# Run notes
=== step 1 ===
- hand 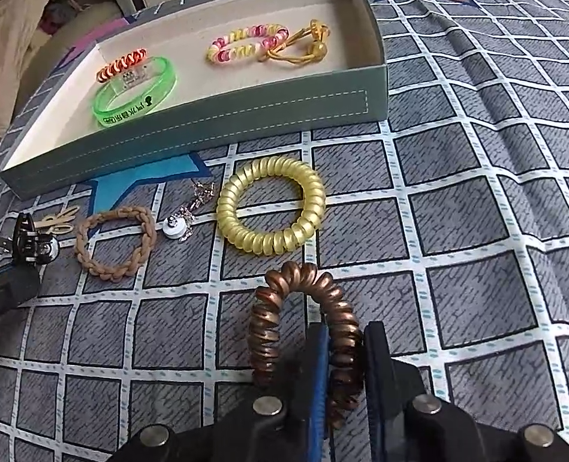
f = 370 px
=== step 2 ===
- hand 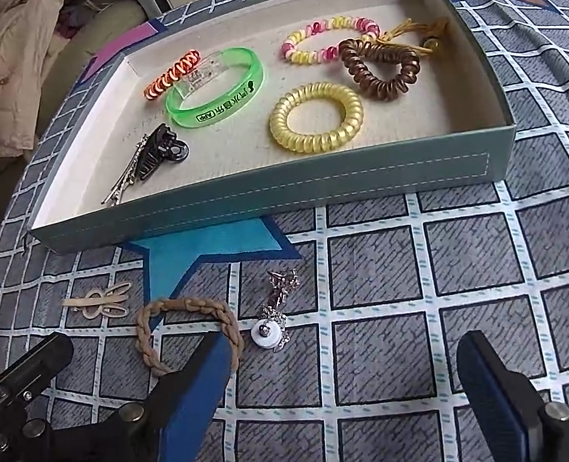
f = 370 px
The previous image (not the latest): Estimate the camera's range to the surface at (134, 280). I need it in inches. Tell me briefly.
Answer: Roughly 6.8 inches.
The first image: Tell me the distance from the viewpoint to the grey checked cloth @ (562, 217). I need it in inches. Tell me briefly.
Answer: 5.1 inches or so.
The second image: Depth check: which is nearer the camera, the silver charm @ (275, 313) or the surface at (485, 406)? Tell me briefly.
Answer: Looks like the surface at (485, 406).
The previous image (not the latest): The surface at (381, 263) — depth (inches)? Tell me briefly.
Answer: That's 5.7 inches.
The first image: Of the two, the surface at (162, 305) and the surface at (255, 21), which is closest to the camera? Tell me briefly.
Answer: Should be the surface at (162, 305).
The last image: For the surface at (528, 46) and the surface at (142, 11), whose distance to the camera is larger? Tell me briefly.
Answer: The surface at (142, 11) sits farther back.
